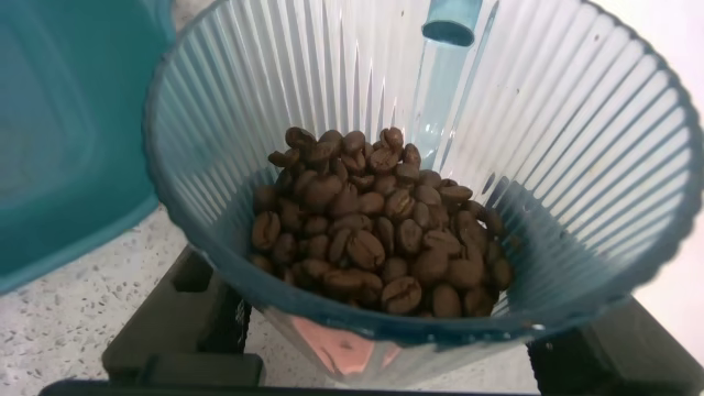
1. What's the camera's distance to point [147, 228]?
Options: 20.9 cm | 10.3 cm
20.9 cm
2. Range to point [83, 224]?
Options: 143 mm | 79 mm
143 mm
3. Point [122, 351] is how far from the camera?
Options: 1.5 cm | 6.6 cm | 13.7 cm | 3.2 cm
6.6 cm
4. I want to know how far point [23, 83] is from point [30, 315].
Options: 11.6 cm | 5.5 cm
11.6 cm
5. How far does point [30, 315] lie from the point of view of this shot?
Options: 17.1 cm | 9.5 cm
17.1 cm
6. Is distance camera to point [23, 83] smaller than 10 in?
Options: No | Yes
Yes
